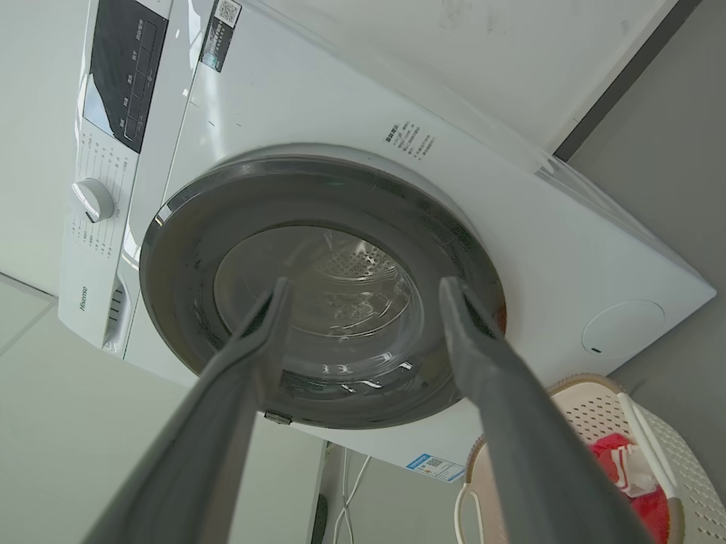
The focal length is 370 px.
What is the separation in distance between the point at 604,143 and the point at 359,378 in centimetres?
79.8

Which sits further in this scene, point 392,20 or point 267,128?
point 392,20

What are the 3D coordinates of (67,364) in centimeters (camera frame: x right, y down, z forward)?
(-99.4, 31.2, 121.8)

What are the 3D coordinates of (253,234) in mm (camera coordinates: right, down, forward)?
(-134, -46, 454)

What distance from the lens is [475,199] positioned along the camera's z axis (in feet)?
1.422

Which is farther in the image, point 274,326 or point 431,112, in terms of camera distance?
point 431,112

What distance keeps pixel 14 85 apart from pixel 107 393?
0.970 meters

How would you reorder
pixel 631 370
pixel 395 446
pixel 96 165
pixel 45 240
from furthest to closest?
pixel 45 240, pixel 395 446, pixel 631 370, pixel 96 165

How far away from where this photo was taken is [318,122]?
0.397 m

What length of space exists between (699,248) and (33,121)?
1620mm

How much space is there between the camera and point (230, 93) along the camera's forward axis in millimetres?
387

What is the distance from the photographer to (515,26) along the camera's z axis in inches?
32.25

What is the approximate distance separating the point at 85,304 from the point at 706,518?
2.795 feet

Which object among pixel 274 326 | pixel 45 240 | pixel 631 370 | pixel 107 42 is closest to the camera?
pixel 274 326

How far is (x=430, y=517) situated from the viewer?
2.842 feet

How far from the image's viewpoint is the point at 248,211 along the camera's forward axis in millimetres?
416

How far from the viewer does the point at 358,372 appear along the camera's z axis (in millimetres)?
640

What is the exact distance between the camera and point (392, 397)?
0.603 metres

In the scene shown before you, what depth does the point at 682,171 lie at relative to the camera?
25.63 inches

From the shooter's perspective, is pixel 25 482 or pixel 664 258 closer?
pixel 664 258

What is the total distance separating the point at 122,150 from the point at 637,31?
1.044m

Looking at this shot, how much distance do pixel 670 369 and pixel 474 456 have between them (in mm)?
321

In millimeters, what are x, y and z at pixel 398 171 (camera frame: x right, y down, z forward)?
(36, -106, 390)
